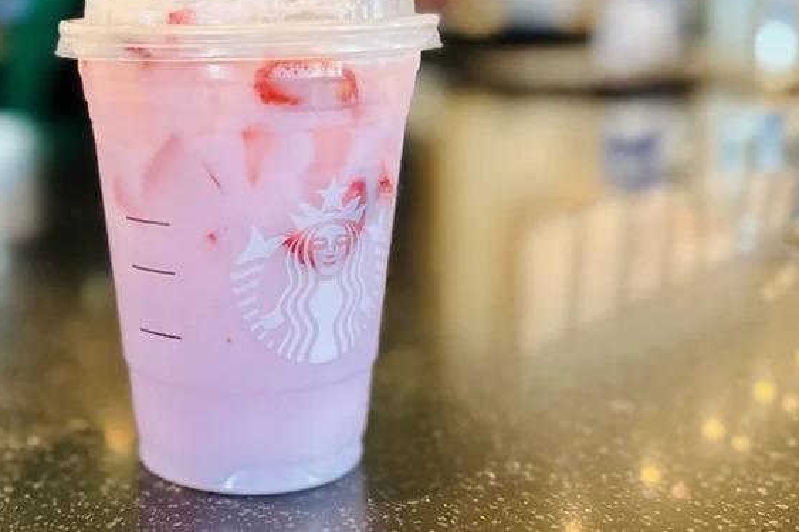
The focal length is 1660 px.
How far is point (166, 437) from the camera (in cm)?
47.3
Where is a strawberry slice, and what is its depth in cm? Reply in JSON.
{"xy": [302, 71], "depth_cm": 43.5}
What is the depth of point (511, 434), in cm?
50.2
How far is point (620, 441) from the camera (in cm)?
49.6
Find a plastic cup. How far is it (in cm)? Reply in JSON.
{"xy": [250, 210], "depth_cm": 44.2}
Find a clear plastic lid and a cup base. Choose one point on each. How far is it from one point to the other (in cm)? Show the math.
Clear plastic lid: pixel (259, 17), depth ≈ 43.3 cm
Cup base: pixel (250, 475), depth ≈ 46.3 cm
Gap in the image plane ≈ 12.4 cm
Depth gap = 46.3 − 43.3 = 3.0 cm
Distance = √(gap in the image plane² + depth gap²) = √(12.4² + 3.0²) = 12.8 cm
